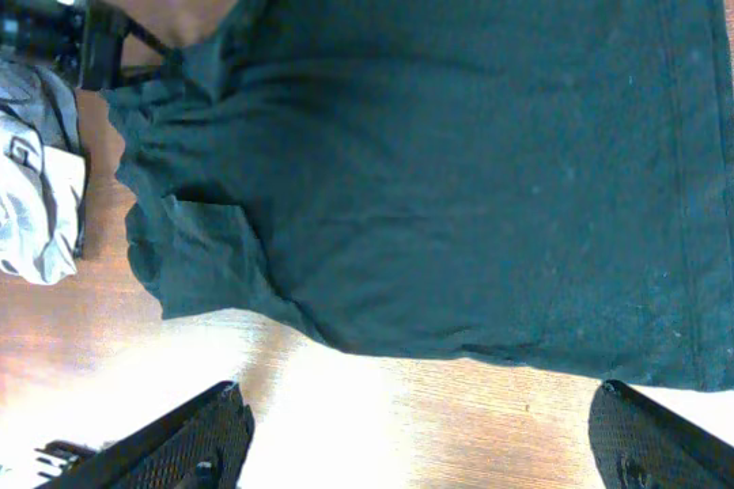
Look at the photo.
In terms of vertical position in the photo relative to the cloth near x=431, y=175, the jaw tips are further down.
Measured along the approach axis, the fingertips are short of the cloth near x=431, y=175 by 26.2 cm.
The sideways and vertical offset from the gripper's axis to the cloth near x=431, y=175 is 0.9 cm right and 2.4 cm down.
